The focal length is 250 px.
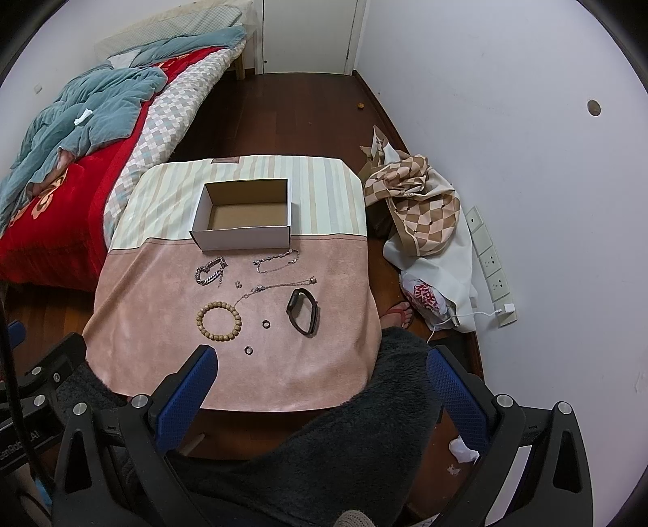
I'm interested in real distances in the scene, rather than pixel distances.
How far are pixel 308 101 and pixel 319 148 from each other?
0.642 metres

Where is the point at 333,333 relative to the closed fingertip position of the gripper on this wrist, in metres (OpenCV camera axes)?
(0.018, 0.061, 0.285)

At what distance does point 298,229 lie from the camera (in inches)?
19.48

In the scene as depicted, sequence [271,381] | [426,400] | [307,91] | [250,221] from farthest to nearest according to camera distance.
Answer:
[307,91] > [250,221] > [271,381] > [426,400]

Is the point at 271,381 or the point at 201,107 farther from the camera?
the point at 201,107

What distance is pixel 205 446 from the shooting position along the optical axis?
64.7 cm

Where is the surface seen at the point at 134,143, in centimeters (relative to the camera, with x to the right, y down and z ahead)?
(-59.7, -41.8, 54.2)

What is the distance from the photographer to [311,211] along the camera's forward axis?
0.517 m

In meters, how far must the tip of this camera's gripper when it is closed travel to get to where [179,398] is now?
0.079

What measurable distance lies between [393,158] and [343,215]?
66.4cm

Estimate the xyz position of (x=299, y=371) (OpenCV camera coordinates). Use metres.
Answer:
(-0.037, 0.155, 0.381)

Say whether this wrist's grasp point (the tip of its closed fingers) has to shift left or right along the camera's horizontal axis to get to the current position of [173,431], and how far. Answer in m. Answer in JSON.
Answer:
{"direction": "left", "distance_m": 0.052}

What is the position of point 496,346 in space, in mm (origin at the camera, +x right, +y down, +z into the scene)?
(614, 251, 701)

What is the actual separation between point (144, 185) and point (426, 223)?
2.981ft

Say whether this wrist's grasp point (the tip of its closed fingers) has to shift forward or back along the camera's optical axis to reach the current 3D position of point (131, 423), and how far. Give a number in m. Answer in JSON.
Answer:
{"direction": "back", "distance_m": 0.080}

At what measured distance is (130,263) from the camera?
404 millimetres

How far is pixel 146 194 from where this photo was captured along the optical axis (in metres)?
0.495

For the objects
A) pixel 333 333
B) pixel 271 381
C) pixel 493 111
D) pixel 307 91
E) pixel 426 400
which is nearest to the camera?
pixel 426 400

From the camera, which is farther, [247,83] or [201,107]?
[247,83]

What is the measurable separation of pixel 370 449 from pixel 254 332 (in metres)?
0.259

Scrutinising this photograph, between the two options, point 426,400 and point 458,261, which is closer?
point 426,400

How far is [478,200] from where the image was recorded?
75.8 centimetres

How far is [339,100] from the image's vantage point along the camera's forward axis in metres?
1.588

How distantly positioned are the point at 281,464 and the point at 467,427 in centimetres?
32.4

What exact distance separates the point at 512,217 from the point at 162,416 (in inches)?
34.71

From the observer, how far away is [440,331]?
880 millimetres

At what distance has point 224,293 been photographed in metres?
0.422
